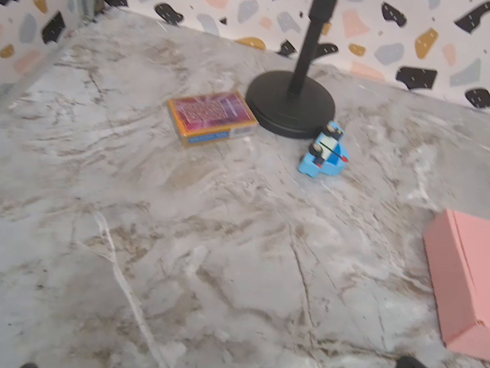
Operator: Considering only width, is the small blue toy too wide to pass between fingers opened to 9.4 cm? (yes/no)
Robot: no
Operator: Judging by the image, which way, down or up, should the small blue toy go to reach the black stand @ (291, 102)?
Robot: up
